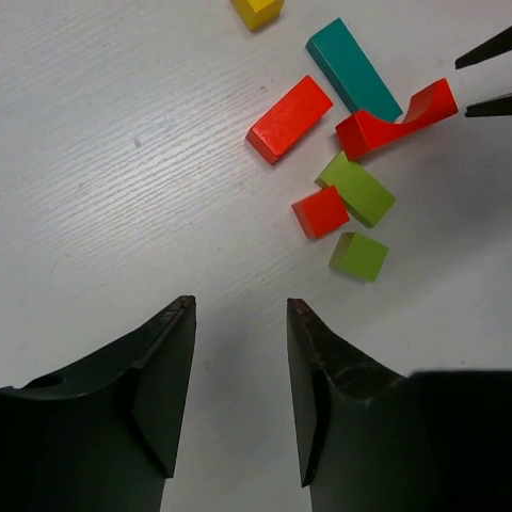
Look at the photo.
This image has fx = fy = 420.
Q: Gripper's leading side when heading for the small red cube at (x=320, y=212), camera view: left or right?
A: right
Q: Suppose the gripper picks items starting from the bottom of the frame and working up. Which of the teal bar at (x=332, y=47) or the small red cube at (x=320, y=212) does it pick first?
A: the small red cube
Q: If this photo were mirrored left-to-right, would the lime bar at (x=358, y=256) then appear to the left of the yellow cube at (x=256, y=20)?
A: yes
